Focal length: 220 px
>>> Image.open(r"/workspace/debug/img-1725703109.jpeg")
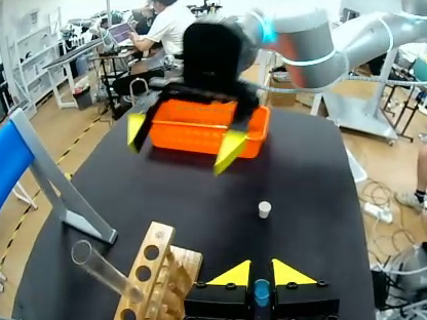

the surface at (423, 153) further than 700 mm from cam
yes
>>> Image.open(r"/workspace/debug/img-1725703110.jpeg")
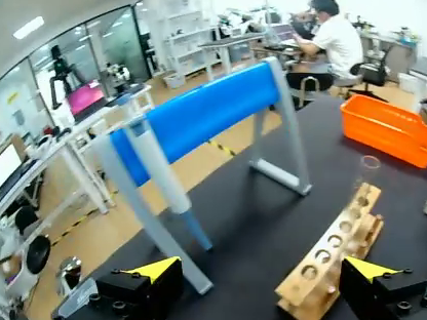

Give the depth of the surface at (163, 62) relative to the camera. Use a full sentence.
Seen from the camera, the surface at (163, 62) lies at a depth of 4457 mm.
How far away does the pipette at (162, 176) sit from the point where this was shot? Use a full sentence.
In this image, the depth of the pipette at (162, 176) is roughly 234 mm.
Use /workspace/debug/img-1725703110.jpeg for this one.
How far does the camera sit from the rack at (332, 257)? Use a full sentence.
The rack at (332, 257) is at a depth of 229 mm.
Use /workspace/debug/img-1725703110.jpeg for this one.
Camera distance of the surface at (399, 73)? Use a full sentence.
The surface at (399, 73) is at a depth of 2490 mm.
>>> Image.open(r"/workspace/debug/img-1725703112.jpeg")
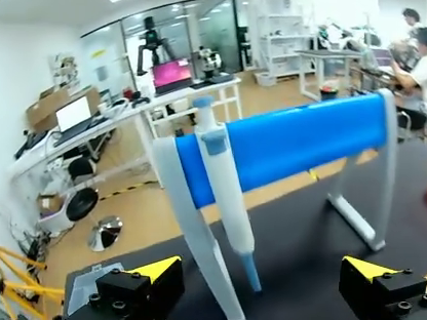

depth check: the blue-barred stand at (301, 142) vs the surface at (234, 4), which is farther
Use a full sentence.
Comparing how far the blue-barred stand at (301, 142) and the surface at (234, 4) are from the camera, the farther is the surface at (234, 4).
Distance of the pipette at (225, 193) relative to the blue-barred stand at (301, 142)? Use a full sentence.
The direct distance between the blue-barred stand at (301, 142) and the pipette at (225, 193) works out to 98 mm.
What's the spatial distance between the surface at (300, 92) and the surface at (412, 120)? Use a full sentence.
The vector from the surface at (300, 92) to the surface at (412, 120) has a length of 2744 mm.
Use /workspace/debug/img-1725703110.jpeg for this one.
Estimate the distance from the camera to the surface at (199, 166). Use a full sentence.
In camera coordinates, the surface at (199, 166) has a depth of 1882 mm.
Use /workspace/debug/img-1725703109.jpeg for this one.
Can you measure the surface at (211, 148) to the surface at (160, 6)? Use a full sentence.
The straight-line distance between the surface at (211, 148) and the surface at (160, 6) is 1724 mm.
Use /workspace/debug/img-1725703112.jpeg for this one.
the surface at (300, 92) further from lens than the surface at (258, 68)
no
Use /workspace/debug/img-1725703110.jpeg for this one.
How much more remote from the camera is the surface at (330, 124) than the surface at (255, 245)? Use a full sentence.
From the viewpoint, the surface at (330, 124) is farther than the surface at (255, 245) by approximately 237 mm.
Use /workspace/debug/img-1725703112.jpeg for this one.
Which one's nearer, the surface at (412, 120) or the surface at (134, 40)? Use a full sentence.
From the camera's viewpoint, the closer of the surface at (412, 120) and the surface at (134, 40) is the surface at (412, 120).
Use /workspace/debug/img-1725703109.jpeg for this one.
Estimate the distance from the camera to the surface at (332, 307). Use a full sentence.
The depth of the surface at (332, 307) is 58 mm.
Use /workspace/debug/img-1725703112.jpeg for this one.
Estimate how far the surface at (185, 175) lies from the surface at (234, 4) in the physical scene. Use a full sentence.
The actual distance between the surface at (234, 4) and the surface at (185, 175) is close to 5910 mm.
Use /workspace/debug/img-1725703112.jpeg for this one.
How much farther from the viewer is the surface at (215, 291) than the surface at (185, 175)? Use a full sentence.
From the viewpoint, the surface at (215, 291) is farther than the surface at (185, 175) by approximately 40 mm.
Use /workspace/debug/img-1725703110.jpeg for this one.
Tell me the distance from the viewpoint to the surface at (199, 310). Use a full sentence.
The distance between the lens and the surface at (199, 310) is 297 mm.
